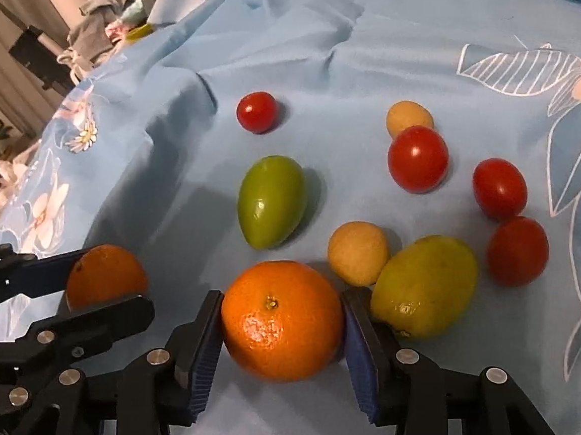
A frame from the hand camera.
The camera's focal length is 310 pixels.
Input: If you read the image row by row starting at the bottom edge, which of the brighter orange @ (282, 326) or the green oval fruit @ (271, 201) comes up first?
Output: the brighter orange
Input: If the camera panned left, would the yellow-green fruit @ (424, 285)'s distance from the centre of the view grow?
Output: yes
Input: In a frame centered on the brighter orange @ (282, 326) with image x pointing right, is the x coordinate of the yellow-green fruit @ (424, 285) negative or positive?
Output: positive
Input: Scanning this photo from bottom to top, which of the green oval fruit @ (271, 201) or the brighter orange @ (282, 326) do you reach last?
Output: the green oval fruit
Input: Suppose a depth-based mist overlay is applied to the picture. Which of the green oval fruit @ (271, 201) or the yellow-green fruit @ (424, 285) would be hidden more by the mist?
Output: the green oval fruit
